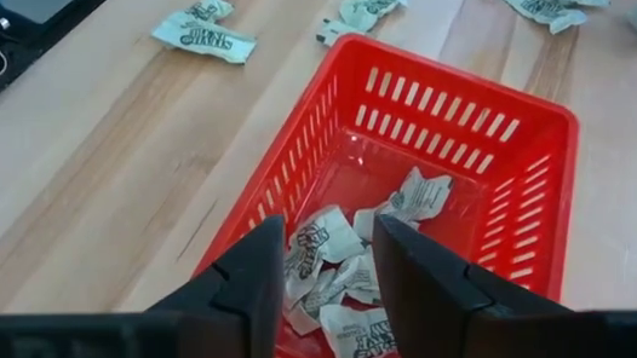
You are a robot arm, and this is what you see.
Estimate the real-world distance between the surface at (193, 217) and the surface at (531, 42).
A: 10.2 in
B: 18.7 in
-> A
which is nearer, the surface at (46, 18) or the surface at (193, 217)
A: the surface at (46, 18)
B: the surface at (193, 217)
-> B
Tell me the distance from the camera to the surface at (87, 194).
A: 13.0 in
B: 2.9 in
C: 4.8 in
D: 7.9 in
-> D
